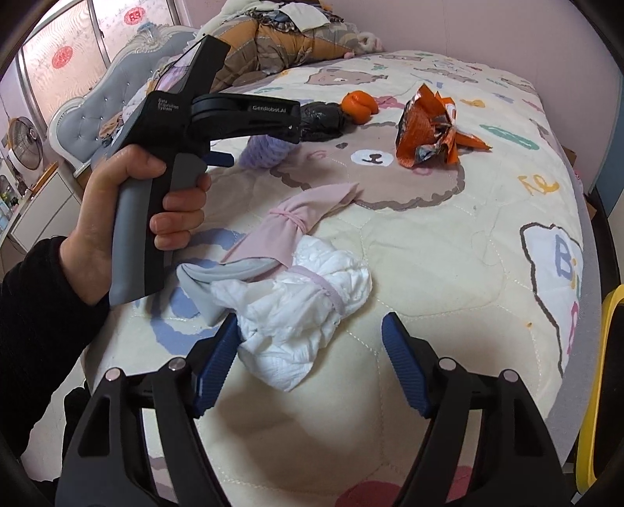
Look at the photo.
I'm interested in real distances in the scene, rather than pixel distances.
Distance, the spot at (360, 355) to the spot at (135, 353)? Reply in plain English. Just about 157 mm.
At what distance from the camera does the spot at (360, 355) appear? Reply in plain English. The spot at (360, 355) sits about 118 mm away.
nearer the camera? the spot at (332, 59) or the spot at (145, 169)
Reply in plain English. The spot at (145, 169) is closest.
Not the pixel distance, the real one: how far is the spot at (145, 169) from the spot at (182, 415)? Reply in plain English. Best guess: 141 mm.
